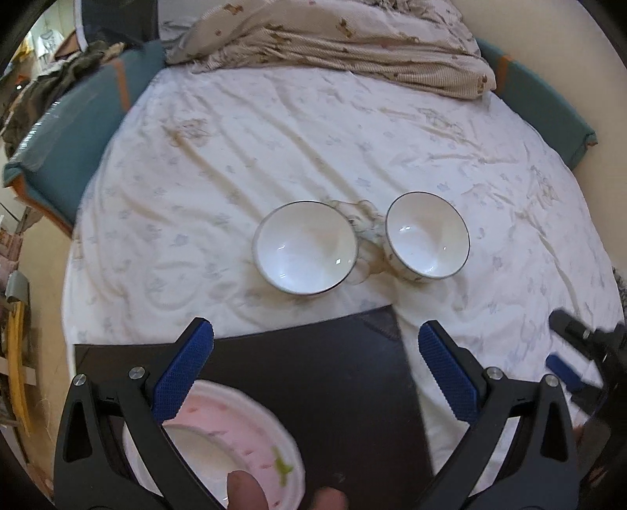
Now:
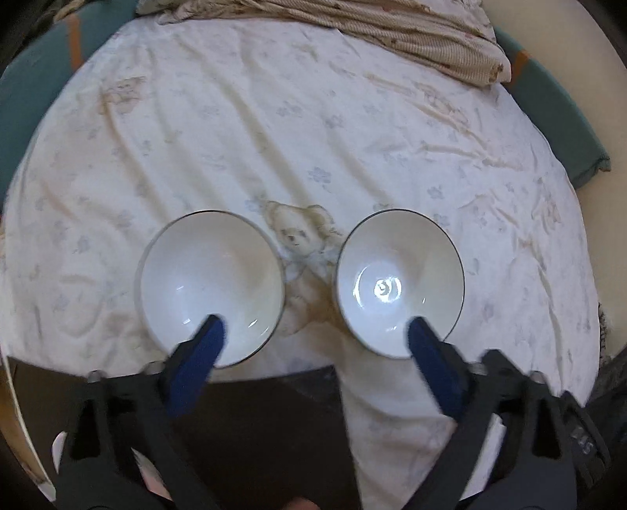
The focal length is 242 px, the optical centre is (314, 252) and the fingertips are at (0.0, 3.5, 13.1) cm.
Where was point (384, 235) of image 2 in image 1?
[409, 212]
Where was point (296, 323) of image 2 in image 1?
[361, 276]
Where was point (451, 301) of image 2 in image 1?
[461, 247]
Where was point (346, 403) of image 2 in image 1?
[403, 329]
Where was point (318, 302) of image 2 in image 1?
[375, 260]
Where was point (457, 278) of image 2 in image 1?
[463, 235]
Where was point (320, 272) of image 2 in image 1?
[374, 240]
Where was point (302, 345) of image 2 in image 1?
[367, 290]
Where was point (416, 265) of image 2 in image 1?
[436, 231]
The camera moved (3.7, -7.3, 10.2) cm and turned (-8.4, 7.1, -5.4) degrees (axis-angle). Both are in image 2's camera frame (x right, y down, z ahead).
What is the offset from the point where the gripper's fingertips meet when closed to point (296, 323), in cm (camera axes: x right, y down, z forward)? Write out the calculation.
Match in image 1: (361, 276)
Lens distortion: small
Without the rotation = (361, 276) rotated by (8.4, -7.1, 5.4) degrees = (330, 243)
Parallax in y = 243 − 323 = -80 px
Pixels from centre = 243 − 252 = -9 px
Depth = (focal length × move down − pixels from centre × move ahead) / parallax = (242 × (-7.3) − (-9) × 10.2) / (-80) = (-1766.6 − (-91.8)) / (-80) = -1674.8 / (-80) = 20.9 cm
Right of the camera ≈ -1.7 cm
Down from the camera ≈ 6.4 cm
From the fingertips = (right, down, depth) − fingertips = (-1.7, 6.4, 20.9) − (0.0, 3.5, 13.1) = (-1.7, 2.9, 7.8) cm
Would the fingertips close on that exact spot? no
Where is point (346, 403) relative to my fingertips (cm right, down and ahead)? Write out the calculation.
Match in image 1: (403, 329)
Lens distortion: too large to triangulate
Estimated depth ≈ 18.6 cm
Right of the camera ≈ 2.9 cm
Down from the camera ≈ 13.6 cm
From the fingertips = (right, down, depth) − fingertips = (2.9, 13.6, 18.6) − (0.0, 3.5, 13.1) = (2.9, 10.1, 5.5) cm
Would the fingertips close on that exact spot? no
